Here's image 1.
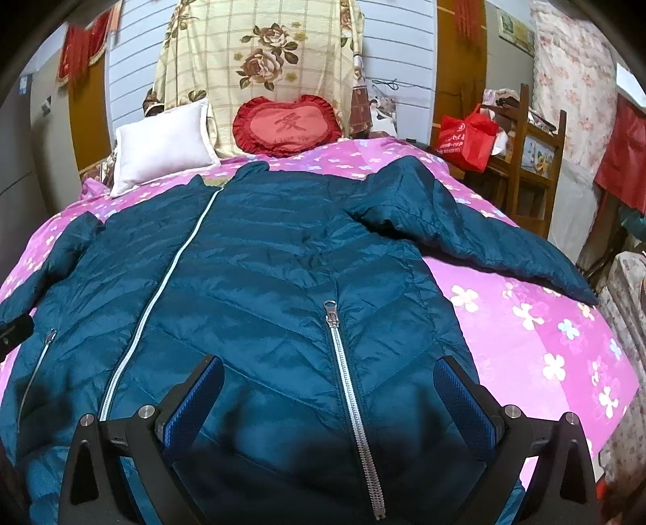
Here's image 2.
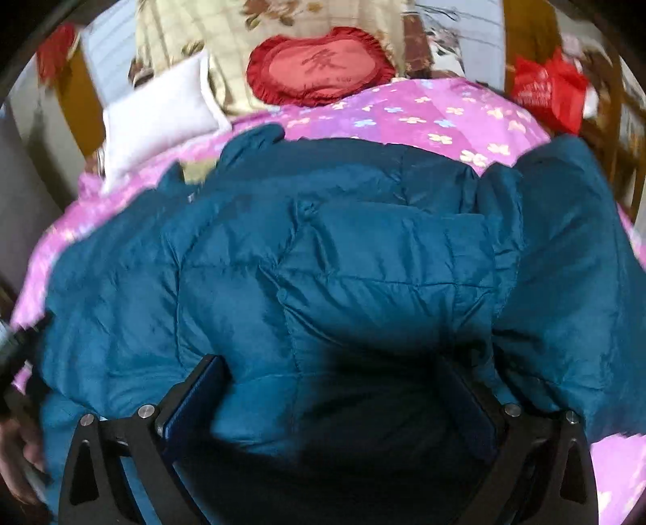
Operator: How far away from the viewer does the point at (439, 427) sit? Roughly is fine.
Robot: Approx. 8 centimetres.
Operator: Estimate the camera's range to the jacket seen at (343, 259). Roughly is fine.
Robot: Approx. 12 centimetres.
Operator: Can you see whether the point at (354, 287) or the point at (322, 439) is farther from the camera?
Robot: The point at (354, 287).
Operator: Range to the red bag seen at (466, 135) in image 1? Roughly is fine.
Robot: Approx. 84 centimetres.
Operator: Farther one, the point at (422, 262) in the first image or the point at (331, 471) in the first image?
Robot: The point at (422, 262) in the first image.
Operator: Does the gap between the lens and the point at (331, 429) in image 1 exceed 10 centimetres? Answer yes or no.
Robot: Yes.
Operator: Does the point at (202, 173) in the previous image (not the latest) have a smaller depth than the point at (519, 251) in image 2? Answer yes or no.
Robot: No.
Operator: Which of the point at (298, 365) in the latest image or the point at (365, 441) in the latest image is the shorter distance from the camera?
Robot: The point at (365, 441) in the latest image.
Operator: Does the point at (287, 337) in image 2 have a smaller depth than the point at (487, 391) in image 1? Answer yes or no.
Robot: No.
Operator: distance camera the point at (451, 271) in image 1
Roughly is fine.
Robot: Approx. 28 centimetres.
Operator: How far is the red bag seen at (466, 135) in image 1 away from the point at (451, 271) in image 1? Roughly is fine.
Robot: Approx. 99 centimetres.
